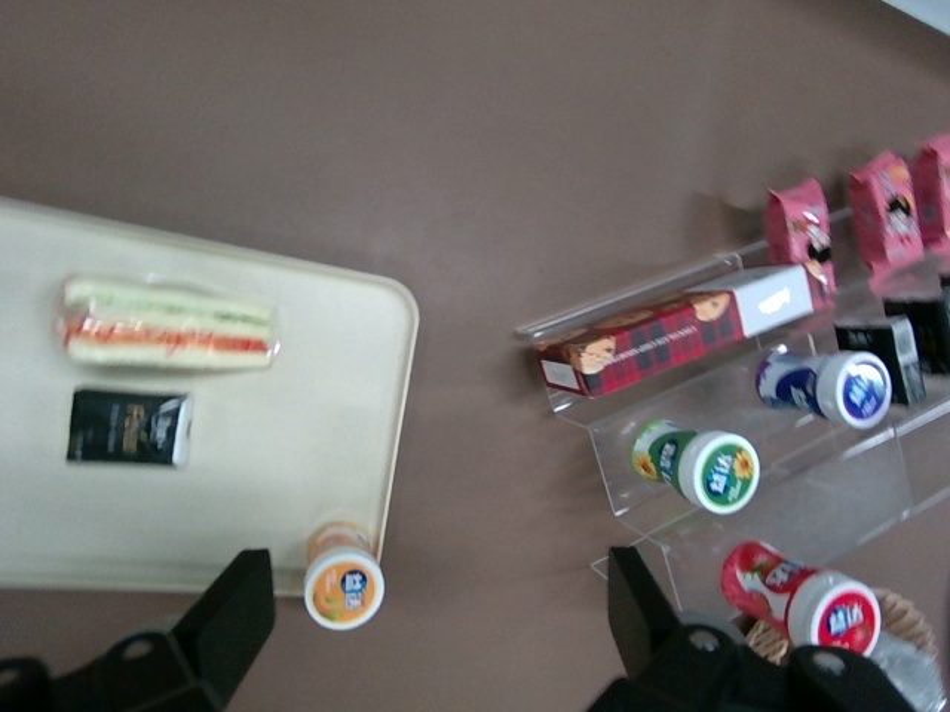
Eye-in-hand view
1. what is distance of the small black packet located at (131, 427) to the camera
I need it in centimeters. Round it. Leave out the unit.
41
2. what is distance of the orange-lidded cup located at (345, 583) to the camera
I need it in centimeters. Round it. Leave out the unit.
40
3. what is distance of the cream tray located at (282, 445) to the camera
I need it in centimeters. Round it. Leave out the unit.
46
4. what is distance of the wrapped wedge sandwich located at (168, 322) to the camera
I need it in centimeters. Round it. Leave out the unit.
38
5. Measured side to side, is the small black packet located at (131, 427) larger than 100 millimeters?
no
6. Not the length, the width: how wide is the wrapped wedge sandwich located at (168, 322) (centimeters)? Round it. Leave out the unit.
6
